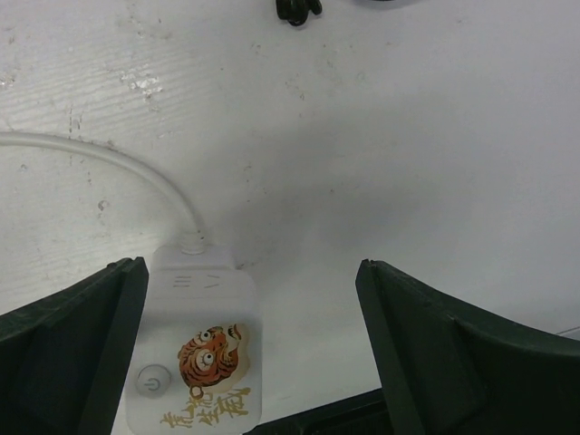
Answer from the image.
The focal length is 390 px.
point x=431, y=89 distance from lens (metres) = 0.247
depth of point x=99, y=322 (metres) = 0.103
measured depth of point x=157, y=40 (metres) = 0.205
